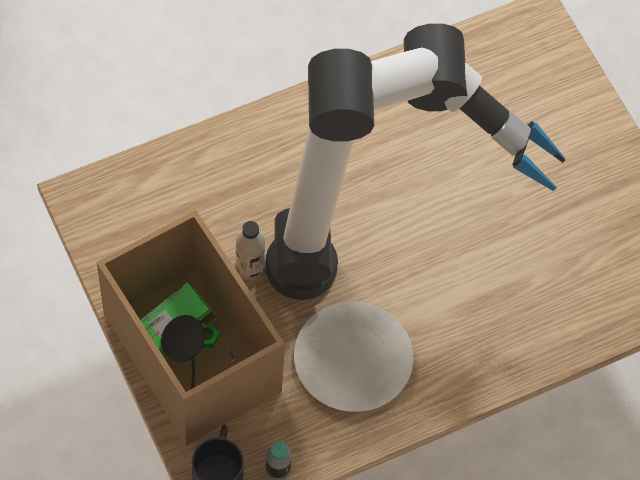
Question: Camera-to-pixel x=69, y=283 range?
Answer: Around 14.3 feet

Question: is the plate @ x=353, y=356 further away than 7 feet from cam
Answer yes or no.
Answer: Yes

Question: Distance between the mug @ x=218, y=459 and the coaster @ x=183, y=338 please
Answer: Around 0.7 feet

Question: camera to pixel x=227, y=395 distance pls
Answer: Around 11.2 feet

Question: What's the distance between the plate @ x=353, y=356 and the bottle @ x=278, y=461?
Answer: Around 0.9 feet

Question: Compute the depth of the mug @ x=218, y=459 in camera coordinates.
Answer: Around 11.4 feet

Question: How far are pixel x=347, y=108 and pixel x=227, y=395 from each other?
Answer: Around 2.1 feet

